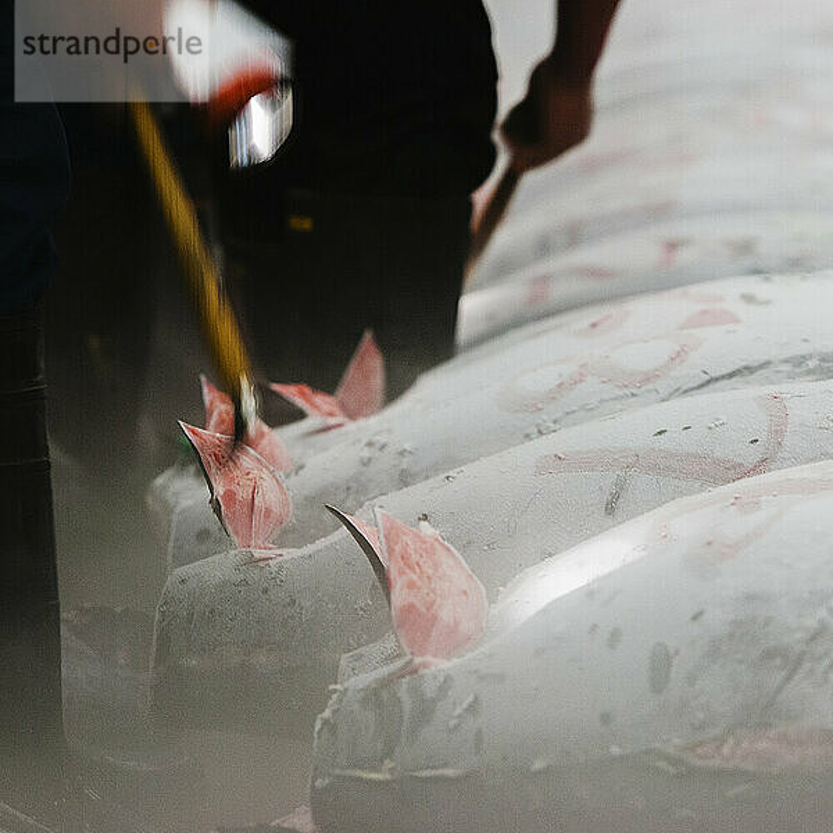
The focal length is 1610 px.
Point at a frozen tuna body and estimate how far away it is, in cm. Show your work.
Location: (263, 635)
Opposite edges: (154, 690), (374, 579)
Size in pixels = √((374 - 154)² + (690 - 579)²) = 246 px
Actual size ≈ 23.5 cm
Distance from the camera = focal length × actual size / size in pixels = 1610 × 23.5 / 246 = 153.8 cm
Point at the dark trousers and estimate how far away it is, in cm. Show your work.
Location: (353, 283)
Opposite edges: (242, 311), (464, 258)
Size in pixels = √((464 - 242)² + (311 - 258)²) = 228 px
Actual size ≈ 27.8 cm
Distance from the camera = focal length × actual size / size in pixels = 1610 × 27.8 / 228 = 196.3 cm
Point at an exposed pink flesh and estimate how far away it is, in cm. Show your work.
Location: (431, 592)
Opposite edges: (386, 512), (458, 651)
Size in pixels = √((458 - 386)² + (651 - 512)²) = 157 px
Actual size ≈ 13.8 cm
Distance from the camera = focal length × actual size / size in pixels = 1610 × 13.8 / 157 = 141.5 cm
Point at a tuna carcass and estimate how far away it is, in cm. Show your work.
Location: (268, 447)
Opposite edges: (160, 531), (382, 361)
Size in pixels = √((382 - 160)² + (531 - 361)²) = 280 px
Actual size ≈ 29.9 cm
Distance from the camera = focal length × actual size / size in pixels = 1610 × 29.9 / 280 = 171.9 cm
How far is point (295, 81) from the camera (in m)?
1.794
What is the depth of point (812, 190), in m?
1.737
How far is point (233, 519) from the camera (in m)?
1.613
